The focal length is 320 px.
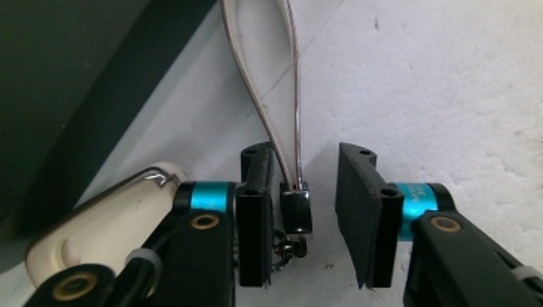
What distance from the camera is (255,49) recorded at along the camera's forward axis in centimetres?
11.3

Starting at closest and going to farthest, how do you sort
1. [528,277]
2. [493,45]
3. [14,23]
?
[528,277] < [493,45] < [14,23]

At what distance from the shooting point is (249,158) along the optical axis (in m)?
0.086

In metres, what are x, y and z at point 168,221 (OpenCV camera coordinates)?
(-0.023, 0.015, 0.073)

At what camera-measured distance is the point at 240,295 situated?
11.7cm

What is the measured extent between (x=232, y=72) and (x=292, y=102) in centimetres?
2.4

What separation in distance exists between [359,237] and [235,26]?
0.265 feet

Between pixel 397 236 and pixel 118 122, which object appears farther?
pixel 118 122

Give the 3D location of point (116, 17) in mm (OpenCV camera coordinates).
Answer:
(-57, -50, 118)

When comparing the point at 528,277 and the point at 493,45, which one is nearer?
the point at 528,277

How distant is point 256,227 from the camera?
0.068 metres

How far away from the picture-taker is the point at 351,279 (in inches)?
4.38

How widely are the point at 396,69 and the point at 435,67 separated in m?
0.012

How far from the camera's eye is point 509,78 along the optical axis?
0.102m

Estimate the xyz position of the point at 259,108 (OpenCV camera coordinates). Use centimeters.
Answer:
(-0.4, -1.6, 11.2)

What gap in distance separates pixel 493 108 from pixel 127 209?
0.396 feet

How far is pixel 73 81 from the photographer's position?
4.80 inches

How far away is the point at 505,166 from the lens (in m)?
0.103

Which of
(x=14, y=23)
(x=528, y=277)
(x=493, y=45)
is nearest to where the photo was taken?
(x=528, y=277)

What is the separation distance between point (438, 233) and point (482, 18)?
0.255 feet

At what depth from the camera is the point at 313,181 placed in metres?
0.112

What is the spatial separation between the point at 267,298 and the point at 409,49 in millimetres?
99

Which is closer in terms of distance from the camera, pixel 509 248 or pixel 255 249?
pixel 255 249
